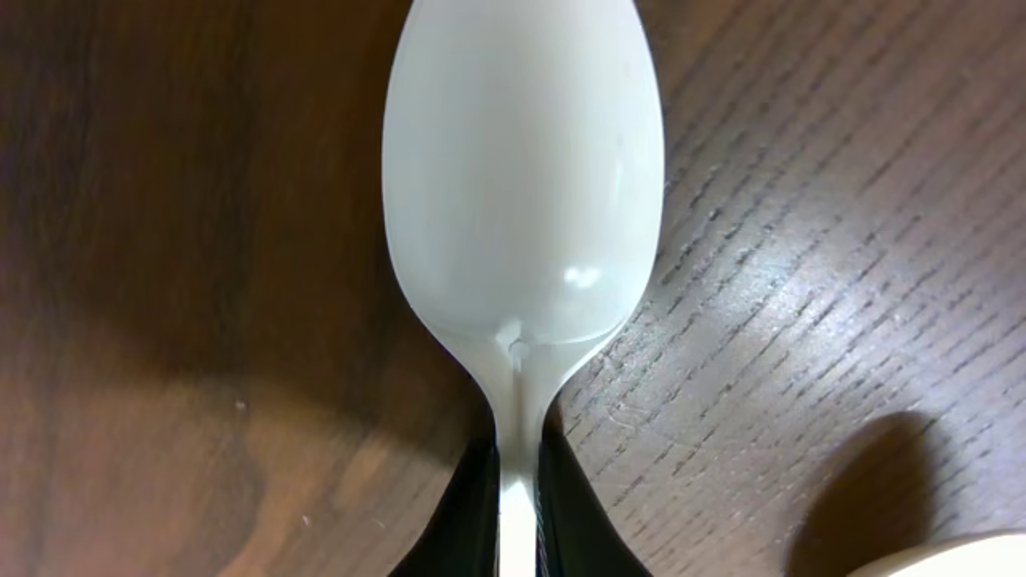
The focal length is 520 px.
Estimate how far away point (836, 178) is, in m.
0.067
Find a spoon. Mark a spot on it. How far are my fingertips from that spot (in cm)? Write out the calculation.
Where the fingertips would meet: pixel (507, 477), depth ≈ 9.5 cm
Spoon: pixel (521, 149), depth ≈ 6.2 cm
Forward = object depth − fingertip depth = 6.2 − 9.5 = -3.3 cm
Right of the fingertips ≈ 0.2 cm
Down from the fingertips ≈ -5.1 cm
Straight-line distance = √(forward² + right² + down²) = √((-3.3)² + 0.2² + (-5.1)²) = 6.1 cm
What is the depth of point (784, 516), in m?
0.100
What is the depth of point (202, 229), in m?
0.069
